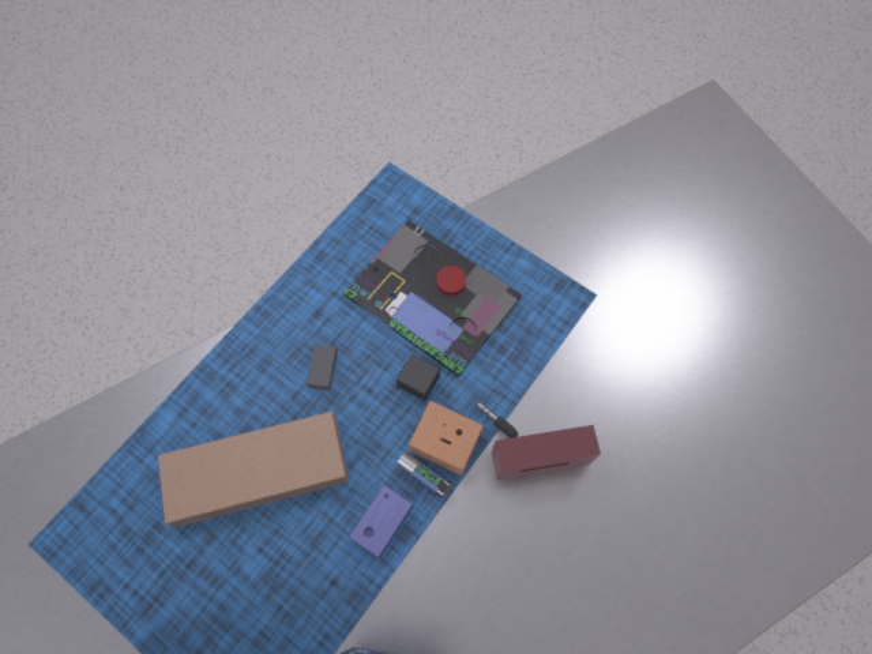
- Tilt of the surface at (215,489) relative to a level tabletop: 0 deg
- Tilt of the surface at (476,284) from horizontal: 0 deg
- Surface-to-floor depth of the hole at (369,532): 0.009m
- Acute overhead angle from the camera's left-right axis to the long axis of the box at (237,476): 15 deg
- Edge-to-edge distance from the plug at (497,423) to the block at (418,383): 0.056m
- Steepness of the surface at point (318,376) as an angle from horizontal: 0 deg
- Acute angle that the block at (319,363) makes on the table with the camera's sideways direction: 83 deg
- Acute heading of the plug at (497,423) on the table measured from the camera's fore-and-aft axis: 48 deg
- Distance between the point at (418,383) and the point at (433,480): 0.112m
